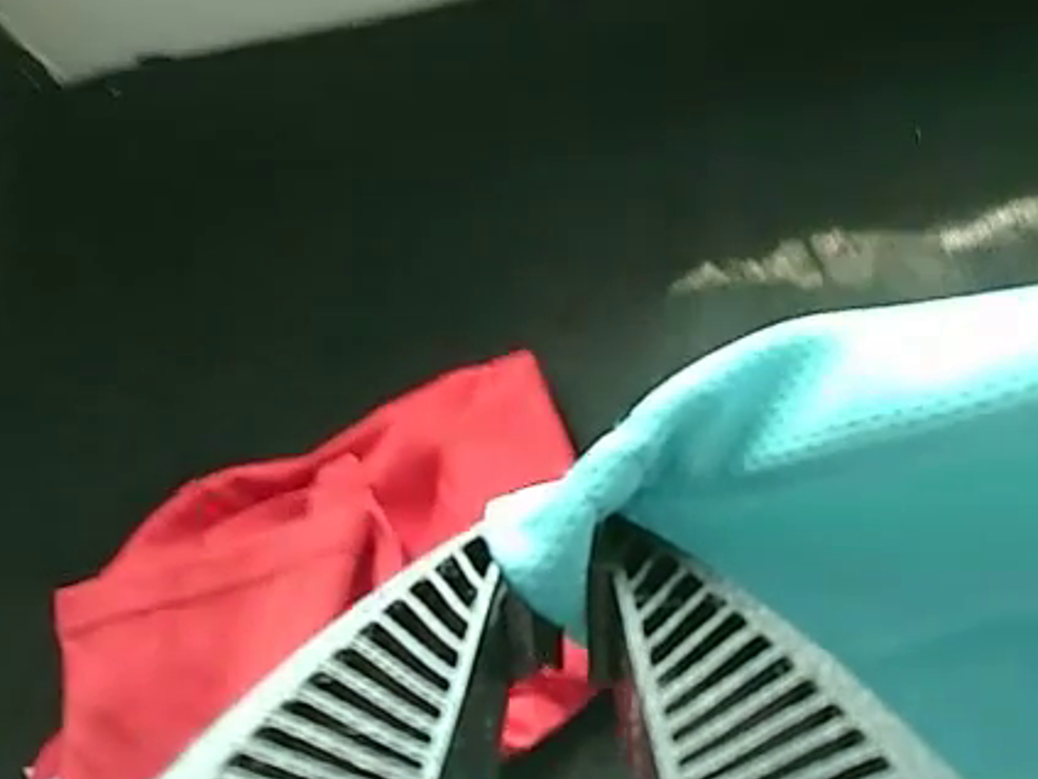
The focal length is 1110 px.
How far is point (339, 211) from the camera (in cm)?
54.9
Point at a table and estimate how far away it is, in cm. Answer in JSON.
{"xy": [620, 131], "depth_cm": 51.9}
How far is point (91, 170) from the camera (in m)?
0.63
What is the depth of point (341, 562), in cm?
41.7
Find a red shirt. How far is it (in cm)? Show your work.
Location: (302, 572)
Edges: (62, 722), (532, 357)
Size in the image = √((532 - 62)² + (722 - 357)²) = 595 px
Actual size ≈ 23.0 cm
Distance from the camera = focal length × actual size / size in the image = 1110 × 23.0 / 595 = 42.9 cm
